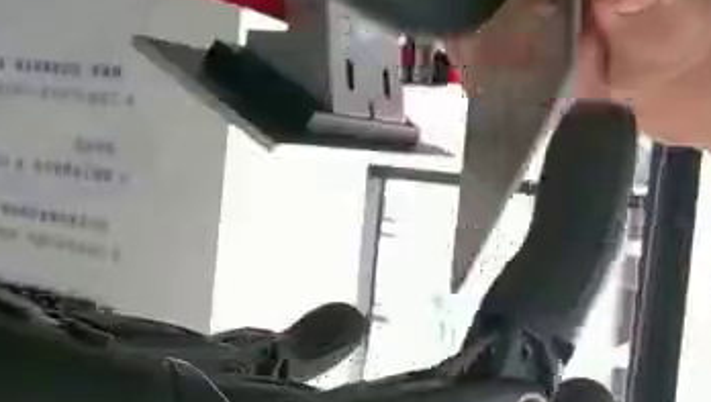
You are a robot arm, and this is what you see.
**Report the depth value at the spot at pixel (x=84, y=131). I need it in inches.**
I'd estimate 136.0 inches.

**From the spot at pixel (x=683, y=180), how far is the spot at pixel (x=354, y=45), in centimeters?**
Looks like 234.9 centimeters.

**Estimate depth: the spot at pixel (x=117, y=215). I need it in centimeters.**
Estimated at 339.4 centimeters.

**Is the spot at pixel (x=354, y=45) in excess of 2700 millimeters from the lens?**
no

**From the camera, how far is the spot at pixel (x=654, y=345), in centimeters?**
Approximately 331.5 centimeters.

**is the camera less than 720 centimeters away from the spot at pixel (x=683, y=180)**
yes

